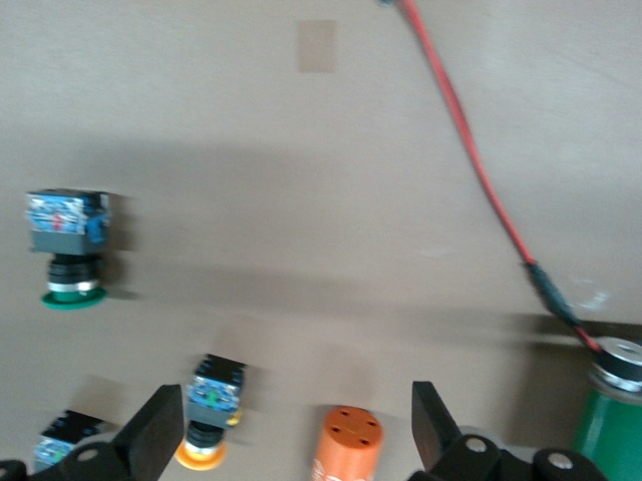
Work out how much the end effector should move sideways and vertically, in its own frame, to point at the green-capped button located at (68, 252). 15.6cm left, 5.0cm up.
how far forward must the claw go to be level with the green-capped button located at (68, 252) 9.2cm.
